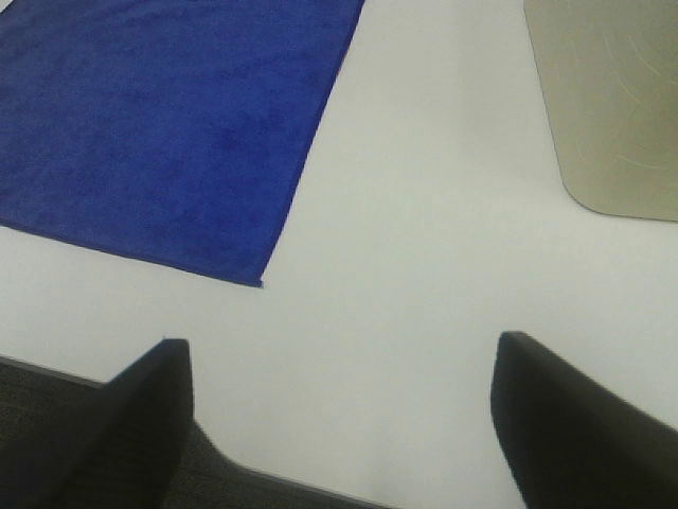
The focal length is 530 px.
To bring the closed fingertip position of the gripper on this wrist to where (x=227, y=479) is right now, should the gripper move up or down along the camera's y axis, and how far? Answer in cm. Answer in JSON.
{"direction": "down", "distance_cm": 10.8}

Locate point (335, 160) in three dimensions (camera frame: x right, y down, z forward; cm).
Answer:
(-0.3, -6.3, 44.1)

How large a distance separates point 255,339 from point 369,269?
95mm

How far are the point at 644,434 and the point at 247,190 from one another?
36.7cm

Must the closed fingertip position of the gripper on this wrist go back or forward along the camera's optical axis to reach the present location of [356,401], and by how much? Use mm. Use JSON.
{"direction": "forward", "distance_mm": 214}

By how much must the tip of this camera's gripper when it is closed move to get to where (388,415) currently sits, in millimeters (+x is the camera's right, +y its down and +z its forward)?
(30, 80, 211)

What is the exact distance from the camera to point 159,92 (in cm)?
47.2

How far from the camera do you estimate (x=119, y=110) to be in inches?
18.00

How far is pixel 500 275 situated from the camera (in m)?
0.39

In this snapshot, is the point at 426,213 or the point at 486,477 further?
the point at 426,213

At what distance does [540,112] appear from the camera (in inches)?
18.94

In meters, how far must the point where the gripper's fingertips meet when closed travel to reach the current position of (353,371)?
0.23

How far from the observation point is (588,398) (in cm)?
8.8

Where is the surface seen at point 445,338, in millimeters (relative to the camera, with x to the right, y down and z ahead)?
(72, 70, 361)

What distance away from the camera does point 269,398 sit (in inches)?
13.13

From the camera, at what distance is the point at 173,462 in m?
0.11

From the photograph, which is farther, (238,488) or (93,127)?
(93,127)

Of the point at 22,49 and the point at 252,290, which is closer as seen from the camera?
the point at 252,290

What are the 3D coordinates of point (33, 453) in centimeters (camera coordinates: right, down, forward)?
(-4.2, 3.0, 7.4)

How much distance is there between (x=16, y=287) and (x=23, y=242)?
37 mm

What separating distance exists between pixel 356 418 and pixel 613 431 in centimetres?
26.6

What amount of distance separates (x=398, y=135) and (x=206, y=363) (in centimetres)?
24.8

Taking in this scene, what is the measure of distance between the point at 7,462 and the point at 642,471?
0.272 ft

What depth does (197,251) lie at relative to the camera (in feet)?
1.27

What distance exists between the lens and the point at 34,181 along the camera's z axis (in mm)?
413
